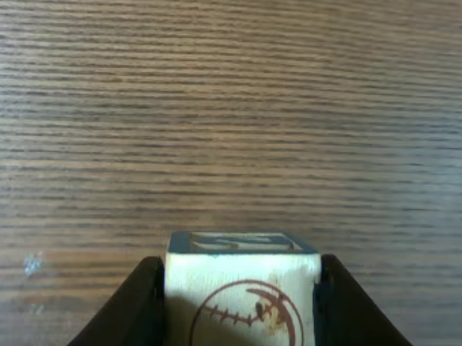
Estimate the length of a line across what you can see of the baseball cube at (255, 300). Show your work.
Actual size ~ 2.7 cm
Edge pixels: (165, 300), (311, 300)
Size in the image = 311 - 165 = 146 px
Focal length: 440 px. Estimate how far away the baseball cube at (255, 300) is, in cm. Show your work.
Depth = focal length * actual size / size in the image = 440 * 2.7 / 146 = 8.1 cm
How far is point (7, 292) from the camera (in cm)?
12.5
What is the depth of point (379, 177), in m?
0.14
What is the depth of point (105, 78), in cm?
12.9
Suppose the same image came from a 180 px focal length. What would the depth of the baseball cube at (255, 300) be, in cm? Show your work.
Depth = focal length * actual size / size in the image = 180 * 2.7 / 146 = 3.3 cm
